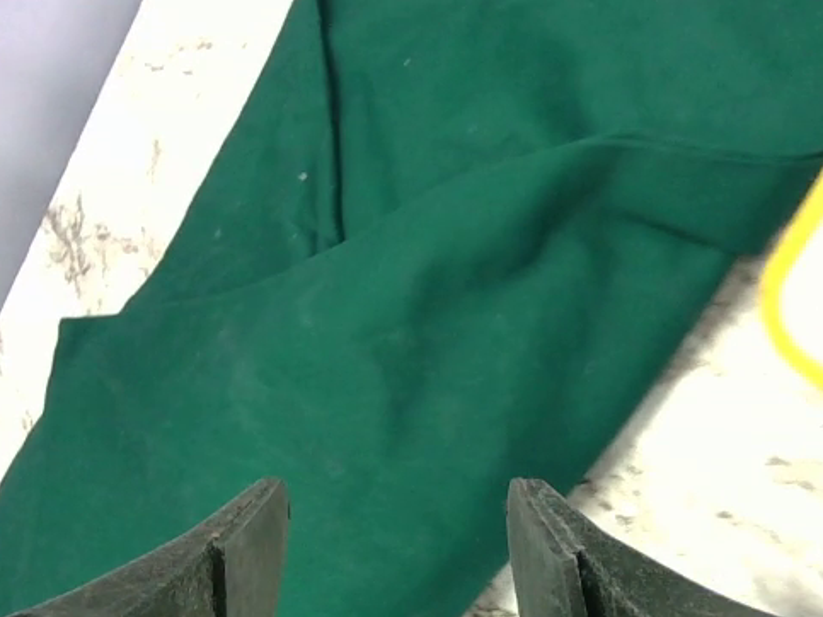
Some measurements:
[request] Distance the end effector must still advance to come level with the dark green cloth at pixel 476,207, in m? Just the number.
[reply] 0.103
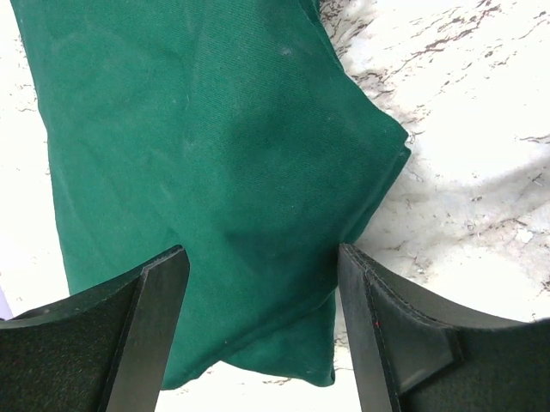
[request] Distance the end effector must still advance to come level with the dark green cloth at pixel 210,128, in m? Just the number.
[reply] 0.031
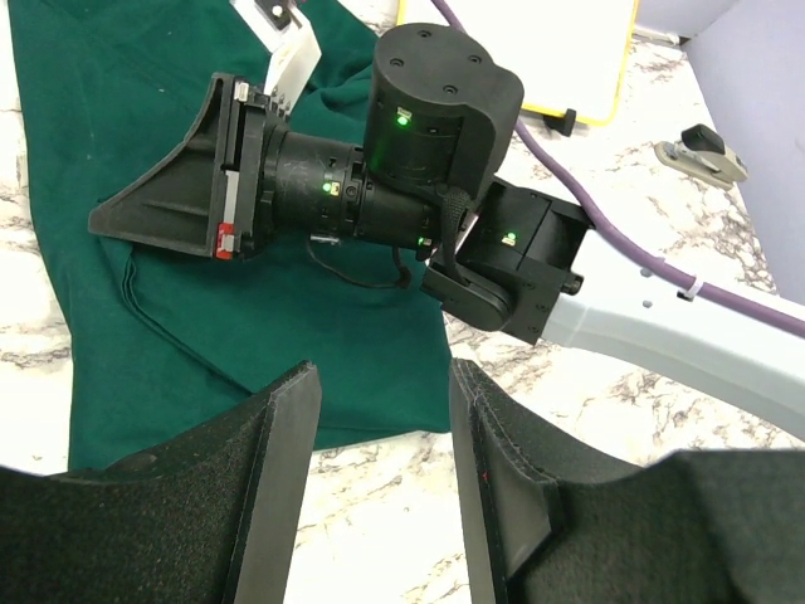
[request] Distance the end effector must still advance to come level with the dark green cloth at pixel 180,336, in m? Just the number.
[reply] 0.102
